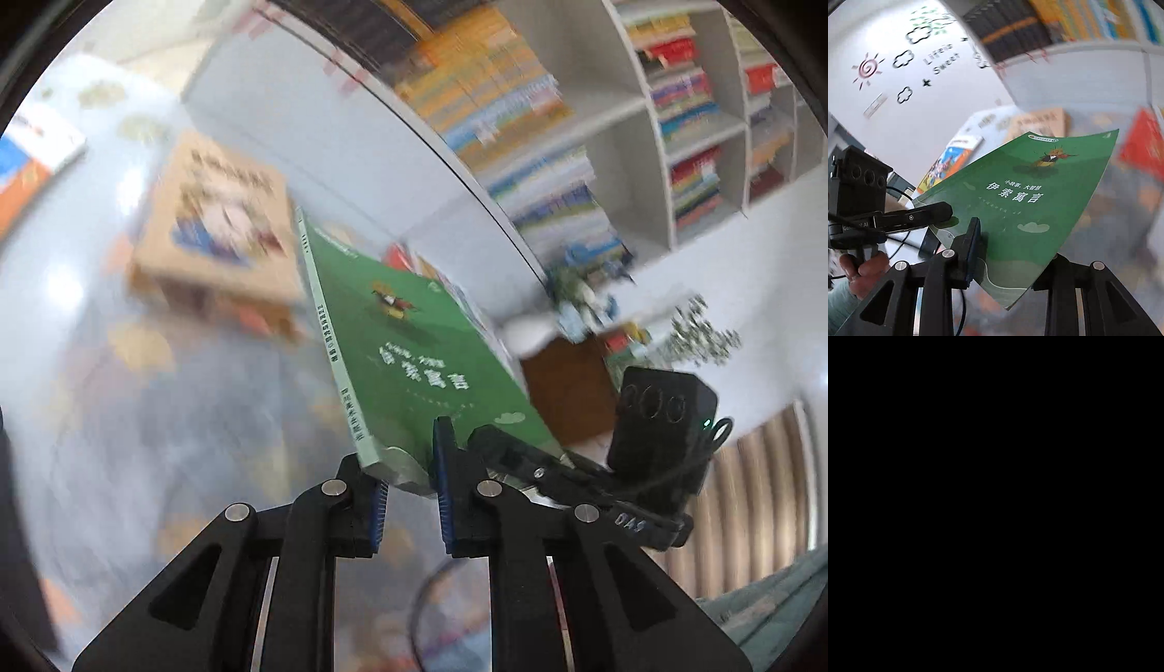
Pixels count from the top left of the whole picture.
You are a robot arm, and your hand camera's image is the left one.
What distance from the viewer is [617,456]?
169 millimetres

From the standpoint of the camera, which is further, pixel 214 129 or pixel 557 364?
pixel 557 364

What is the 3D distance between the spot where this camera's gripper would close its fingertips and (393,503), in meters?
0.222

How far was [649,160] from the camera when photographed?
0.469m

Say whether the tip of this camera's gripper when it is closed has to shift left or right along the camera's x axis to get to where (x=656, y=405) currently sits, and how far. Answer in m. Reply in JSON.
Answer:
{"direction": "right", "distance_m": 0.149}

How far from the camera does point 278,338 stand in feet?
0.931

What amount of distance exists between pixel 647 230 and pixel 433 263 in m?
0.641

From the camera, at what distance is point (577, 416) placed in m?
0.716

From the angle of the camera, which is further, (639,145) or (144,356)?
(639,145)

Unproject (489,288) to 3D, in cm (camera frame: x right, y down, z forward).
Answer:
(18.7, -13.5, 73.1)

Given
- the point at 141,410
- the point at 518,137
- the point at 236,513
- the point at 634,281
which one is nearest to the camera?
the point at 236,513

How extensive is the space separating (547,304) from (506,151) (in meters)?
0.397

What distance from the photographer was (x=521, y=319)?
0.774 m

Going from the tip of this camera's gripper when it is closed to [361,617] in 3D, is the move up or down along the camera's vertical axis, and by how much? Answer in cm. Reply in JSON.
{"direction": "down", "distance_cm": 21.2}

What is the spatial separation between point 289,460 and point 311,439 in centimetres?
3.1

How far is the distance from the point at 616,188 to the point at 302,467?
0.966 meters

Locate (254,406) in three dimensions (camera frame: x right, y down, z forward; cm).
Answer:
(-12.9, 5.1, 23.7)

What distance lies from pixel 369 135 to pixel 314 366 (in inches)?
13.55

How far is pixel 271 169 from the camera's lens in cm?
35.2

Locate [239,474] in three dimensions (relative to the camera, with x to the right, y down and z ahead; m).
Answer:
(-0.129, 0.098, 0.201)

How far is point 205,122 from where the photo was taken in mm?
294

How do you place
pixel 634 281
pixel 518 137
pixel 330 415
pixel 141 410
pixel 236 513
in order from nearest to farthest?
pixel 236 513 < pixel 141 410 < pixel 330 415 < pixel 518 137 < pixel 634 281

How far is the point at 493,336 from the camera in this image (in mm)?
741

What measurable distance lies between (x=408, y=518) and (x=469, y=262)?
51.5 cm

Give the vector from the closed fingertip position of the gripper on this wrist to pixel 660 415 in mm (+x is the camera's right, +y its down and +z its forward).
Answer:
(149, 7, 13)

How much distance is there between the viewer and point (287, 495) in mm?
224
